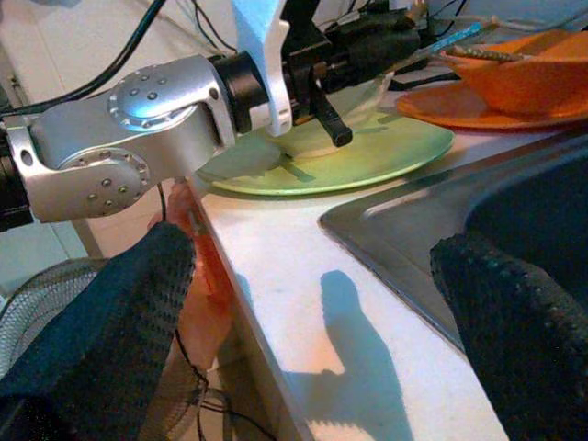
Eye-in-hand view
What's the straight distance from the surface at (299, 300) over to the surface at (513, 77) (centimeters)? around 29.8 cm
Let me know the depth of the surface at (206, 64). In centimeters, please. around 21.7 cm
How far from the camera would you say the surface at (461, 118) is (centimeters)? around 37.9 cm
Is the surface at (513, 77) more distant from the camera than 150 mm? yes
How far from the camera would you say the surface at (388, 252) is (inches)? around 8.0 in
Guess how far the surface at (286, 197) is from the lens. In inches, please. around 11.4 in
